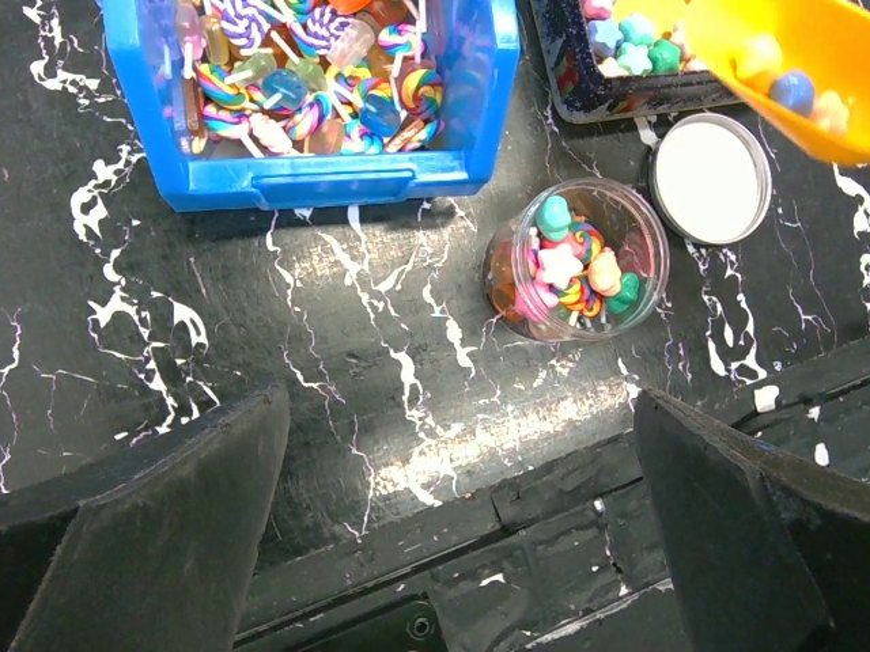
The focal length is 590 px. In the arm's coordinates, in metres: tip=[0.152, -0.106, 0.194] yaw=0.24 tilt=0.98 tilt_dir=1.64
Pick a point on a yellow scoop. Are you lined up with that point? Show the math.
Yellow scoop: pixel (869, 60)
Spot straight below the gripper: (380, 390)
Error right in the image ≈ 0.206 m
Error up in the image ≈ 0.152 m
Image right, in the arm's axes = (cos(yaw), sin(yaw)) = (cos(0.24), sin(0.24)) = (0.971, 0.238)
Image up, in the arm's axes = (-sin(yaw), cos(yaw)) = (-0.238, 0.971)
Move = error right × image right + error up × image up = 0.206 × (0.971, 0.238) + 0.152 × (-0.238, 0.971) = (0.164, 0.197) m
Target = tip + move = (0.152, -0.106) + (0.164, 0.197) = (0.316, 0.091) m
Distance to move = √(0.164² + 0.197²) = 0.256 m
Lined up (within 0.02 m)? 0.256 ≥ 0.02, so no
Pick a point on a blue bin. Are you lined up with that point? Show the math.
Blue bin: pixel (472, 26)
Spot straight below the gripper: (380, 390)
Error right in the image ≈ 0.027 m
Error up in the image ≈ 0.160 m
Image right, in the arm's axes = (cos(yaw), sin(yaw)) = (cos(0.24), sin(0.24)) = (0.971, 0.238)
Image up, in the arm's axes = (-sin(yaw), cos(yaw)) = (-0.238, 0.971)
Move = error right × image right + error up × image up = 0.027 × (0.971, 0.238) + 0.160 × (-0.238, 0.971) = (-0.012, 0.162) m
Target = tip + move = (0.152, -0.106) + (-0.012, 0.162) = (0.140, 0.056) m
Distance to move = √((-0.012)² + 0.162²) = 0.162 m
Lined up (within 0.02 m)? 0.162 ≥ 0.02, so no
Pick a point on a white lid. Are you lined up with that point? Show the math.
White lid: pixel (708, 163)
Spot straight below the gripper: (380, 390)
Error right in the image ≈ 0.210 m
Error up in the image ≈ 0.148 m
Image right, in the arm's axes = (cos(yaw), sin(yaw)) = (cos(0.24), sin(0.24)) = (0.971, 0.238)
Image up, in the arm's axes = (-sin(yaw), cos(yaw)) = (-0.238, 0.971)
Move = error right × image right + error up × image up = 0.210 × (0.971, 0.238) + 0.148 × (-0.238, 0.971) = (0.169, 0.194) m
Target = tip + move = (0.152, -0.106) + (0.169, 0.194) = (0.321, 0.088) m
Distance to move = √(0.169² + 0.194²) = 0.257 m
Lined up (within 0.02 m)? 0.257 ≥ 0.02, so no
